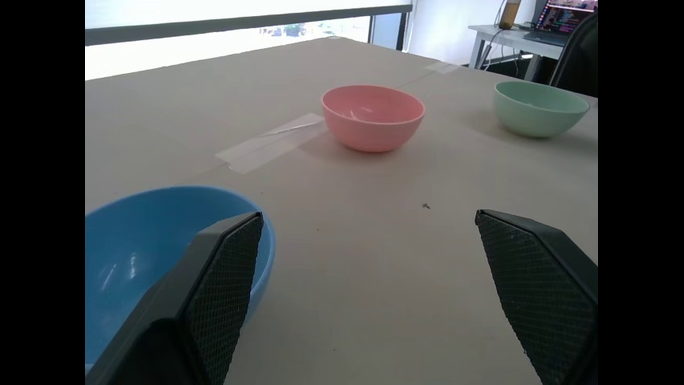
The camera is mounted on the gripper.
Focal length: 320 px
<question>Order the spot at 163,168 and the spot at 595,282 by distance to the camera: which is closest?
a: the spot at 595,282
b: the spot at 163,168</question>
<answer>a</answer>
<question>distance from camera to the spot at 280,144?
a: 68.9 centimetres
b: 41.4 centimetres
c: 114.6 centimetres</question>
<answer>b</answer>
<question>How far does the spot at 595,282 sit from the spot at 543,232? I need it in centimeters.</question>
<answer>1.6 centimetres</answer>
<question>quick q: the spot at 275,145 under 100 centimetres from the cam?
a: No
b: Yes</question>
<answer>b</answer>
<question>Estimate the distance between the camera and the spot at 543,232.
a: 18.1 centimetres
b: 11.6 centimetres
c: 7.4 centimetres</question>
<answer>c</answer>
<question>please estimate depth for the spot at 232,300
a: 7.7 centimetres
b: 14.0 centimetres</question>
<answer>a</answer>
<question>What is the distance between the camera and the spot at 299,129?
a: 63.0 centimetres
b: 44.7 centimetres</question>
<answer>b</answer>
